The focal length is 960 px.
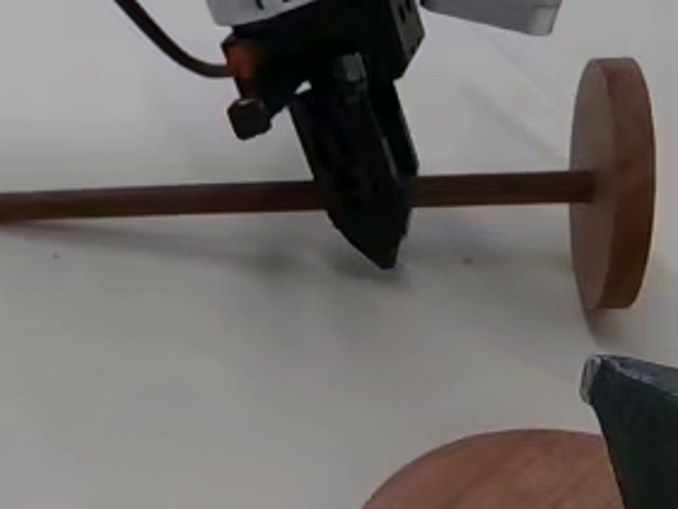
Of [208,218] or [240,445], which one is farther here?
[208,218]

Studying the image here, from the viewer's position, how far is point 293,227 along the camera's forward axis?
38.4 centimetres

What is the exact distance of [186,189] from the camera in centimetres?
35.9

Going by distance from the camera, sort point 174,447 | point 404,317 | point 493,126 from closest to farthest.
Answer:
point 174,447 < point 404,317 < point 493,126

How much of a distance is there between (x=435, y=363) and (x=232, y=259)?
0.086m

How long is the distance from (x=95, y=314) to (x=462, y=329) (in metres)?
0.130

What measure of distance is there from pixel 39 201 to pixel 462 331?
0.546 feet

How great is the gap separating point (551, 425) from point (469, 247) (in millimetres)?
91

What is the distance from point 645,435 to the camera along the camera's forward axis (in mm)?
97

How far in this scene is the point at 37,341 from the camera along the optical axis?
31.9cm

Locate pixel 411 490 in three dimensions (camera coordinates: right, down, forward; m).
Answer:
(0.020, 0.068, 0.278)

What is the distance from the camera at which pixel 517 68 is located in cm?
50.7

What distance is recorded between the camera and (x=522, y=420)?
1.049ft

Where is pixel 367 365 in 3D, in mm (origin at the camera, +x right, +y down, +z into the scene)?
(9, 38, 329)

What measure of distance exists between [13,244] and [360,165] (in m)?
0.138

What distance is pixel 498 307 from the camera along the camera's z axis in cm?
36.1

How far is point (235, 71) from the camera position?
1.078ft

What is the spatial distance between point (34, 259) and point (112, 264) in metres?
0.030

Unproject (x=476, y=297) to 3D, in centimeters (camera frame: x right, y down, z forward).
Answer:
(4.9, 1.6, 36.3)

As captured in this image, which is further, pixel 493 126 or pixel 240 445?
pixel 493 126

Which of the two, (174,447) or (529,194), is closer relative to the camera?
(174,447)

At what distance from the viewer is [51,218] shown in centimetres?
36.4

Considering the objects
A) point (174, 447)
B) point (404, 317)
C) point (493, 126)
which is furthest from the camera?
point (493, 126)
